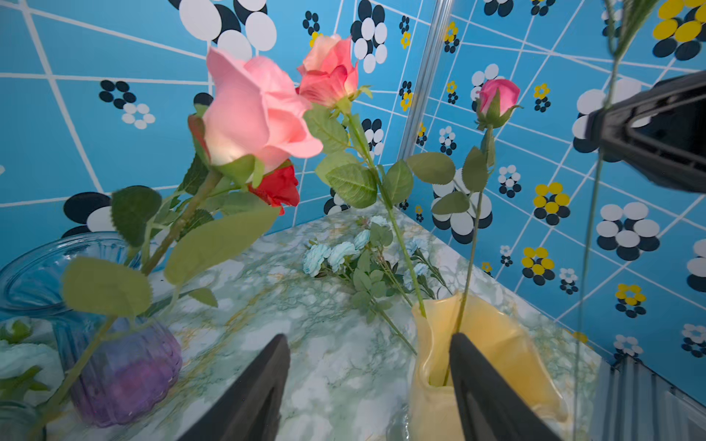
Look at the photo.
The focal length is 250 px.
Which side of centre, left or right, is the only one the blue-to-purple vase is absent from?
right
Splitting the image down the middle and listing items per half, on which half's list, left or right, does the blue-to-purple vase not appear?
right
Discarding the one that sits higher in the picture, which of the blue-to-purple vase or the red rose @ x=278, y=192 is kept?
the blue-to-purple vase
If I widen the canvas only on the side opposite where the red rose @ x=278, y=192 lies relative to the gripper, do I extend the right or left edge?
right
